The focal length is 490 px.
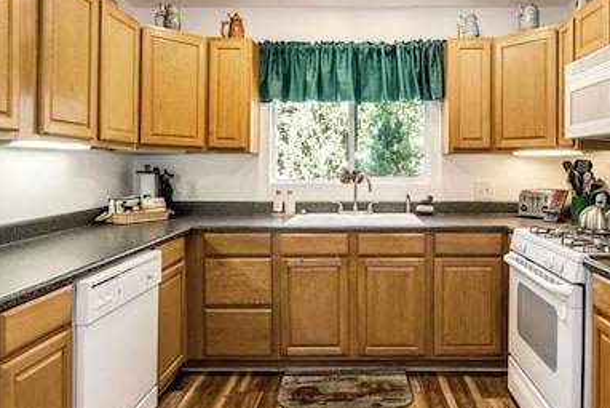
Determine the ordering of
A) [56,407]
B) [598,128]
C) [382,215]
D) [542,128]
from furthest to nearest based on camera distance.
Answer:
[382,215], [542,128], [598,128], [56,407]

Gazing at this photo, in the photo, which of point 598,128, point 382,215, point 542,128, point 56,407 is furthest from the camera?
point 382,215

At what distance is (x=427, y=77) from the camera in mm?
3447

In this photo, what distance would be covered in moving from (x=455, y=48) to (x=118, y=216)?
2.52 m

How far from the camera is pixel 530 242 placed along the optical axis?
94.7 inches

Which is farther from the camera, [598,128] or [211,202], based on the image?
[211,202]

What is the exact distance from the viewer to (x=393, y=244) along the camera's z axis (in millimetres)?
3054

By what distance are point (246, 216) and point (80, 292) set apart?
178cm

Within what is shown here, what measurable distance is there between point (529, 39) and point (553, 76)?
0.30m

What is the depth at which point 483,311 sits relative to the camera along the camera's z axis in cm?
300

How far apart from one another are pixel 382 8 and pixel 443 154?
3.94 ft

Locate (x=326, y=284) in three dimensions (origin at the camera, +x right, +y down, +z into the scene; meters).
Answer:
(0.15, 0.50, 3.12)

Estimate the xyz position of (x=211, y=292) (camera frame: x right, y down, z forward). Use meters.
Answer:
(-0.57, 0.54, 3.18)

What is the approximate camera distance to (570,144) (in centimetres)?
277

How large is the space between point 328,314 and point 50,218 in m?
1.68

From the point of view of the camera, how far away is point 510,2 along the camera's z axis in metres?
3.38

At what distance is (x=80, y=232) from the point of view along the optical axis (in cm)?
287

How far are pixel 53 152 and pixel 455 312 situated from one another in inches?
101

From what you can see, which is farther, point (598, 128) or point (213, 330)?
point (213, 330)

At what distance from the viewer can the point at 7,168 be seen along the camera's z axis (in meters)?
2.51

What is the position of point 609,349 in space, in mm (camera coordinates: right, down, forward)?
(1138, 540, 1739)

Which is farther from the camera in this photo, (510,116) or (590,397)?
(510,116)

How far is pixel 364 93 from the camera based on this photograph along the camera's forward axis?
11.6 feet
